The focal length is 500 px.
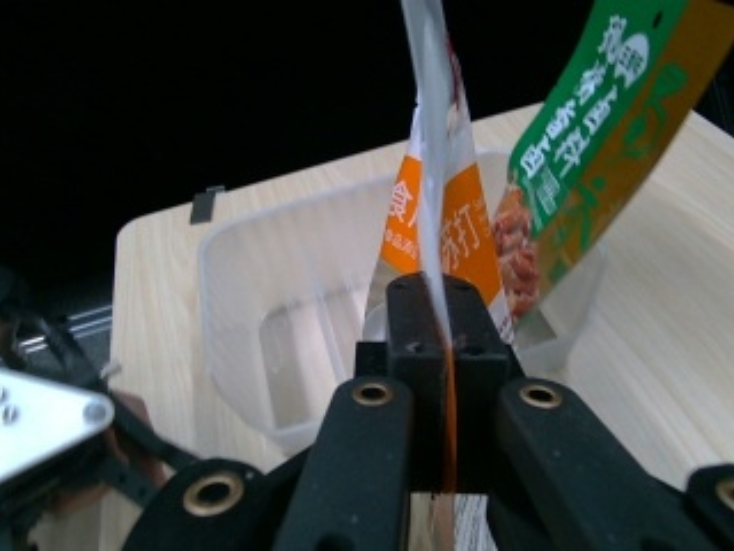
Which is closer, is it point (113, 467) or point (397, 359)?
point (397, 359)

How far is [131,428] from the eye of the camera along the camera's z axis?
21.3cm

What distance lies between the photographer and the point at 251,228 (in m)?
0.351

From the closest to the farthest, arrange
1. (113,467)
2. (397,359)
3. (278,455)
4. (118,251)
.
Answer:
(397,359) → (113,467) → (278,455) → (118,251)

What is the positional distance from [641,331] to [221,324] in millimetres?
292

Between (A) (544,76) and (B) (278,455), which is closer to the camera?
(B) (278,455)

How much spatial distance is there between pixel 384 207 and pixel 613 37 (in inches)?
7.06

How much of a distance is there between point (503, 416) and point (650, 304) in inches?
14.00

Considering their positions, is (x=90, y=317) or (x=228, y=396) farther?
(x=90, y=317)

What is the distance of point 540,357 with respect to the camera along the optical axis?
31.3 cm

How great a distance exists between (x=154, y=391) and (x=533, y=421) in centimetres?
36.4

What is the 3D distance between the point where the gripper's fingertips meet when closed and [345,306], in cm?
29.1

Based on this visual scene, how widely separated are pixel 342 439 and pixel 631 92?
0.242 meters

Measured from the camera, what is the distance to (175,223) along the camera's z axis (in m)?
0.497

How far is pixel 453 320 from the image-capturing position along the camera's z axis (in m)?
0.088

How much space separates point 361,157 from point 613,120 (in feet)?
1.044

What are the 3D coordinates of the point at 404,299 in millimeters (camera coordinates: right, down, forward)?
(7, 5, 98)

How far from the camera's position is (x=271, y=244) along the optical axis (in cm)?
36.6

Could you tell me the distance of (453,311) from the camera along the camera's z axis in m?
0.091

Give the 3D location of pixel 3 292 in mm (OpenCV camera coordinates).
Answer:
(-281, 13, 389)

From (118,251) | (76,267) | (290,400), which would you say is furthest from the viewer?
(76,267)

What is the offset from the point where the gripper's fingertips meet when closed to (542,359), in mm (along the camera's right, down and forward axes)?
(102, 48, 208)

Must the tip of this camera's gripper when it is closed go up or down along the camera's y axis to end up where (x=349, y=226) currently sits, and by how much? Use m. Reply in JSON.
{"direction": "up", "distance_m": 0.043}

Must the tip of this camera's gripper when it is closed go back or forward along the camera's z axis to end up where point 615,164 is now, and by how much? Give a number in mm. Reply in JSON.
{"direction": "forward", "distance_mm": 115}

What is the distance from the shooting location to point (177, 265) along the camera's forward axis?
45.7cm

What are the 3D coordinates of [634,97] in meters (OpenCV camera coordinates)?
(0.126, -0.084, 0.231)

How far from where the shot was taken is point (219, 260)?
1.120 feet
